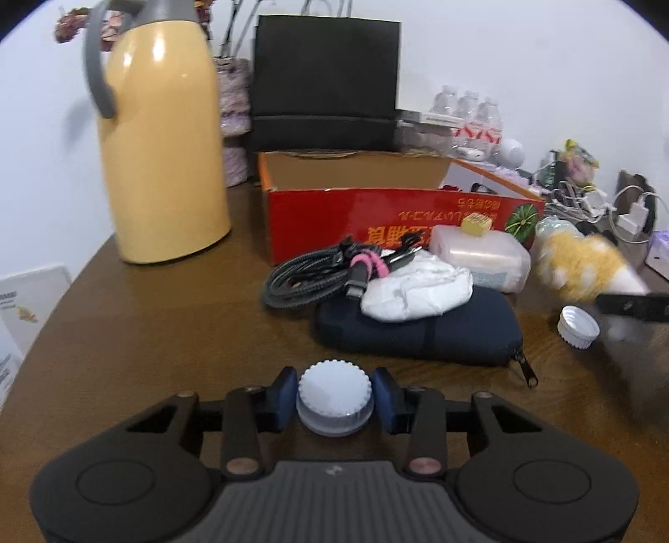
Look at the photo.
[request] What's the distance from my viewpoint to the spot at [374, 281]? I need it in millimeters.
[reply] roughly 187 millimeters
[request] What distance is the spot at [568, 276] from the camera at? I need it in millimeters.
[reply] roughly 207 millimeters
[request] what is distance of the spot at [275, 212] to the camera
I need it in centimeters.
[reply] roughly 24.2 centimeters
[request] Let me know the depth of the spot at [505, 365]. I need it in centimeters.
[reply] roughly 18.2 centimeters
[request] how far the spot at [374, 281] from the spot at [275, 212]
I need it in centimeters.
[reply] roughly 10.9 centimeters
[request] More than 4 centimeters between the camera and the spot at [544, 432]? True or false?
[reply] true
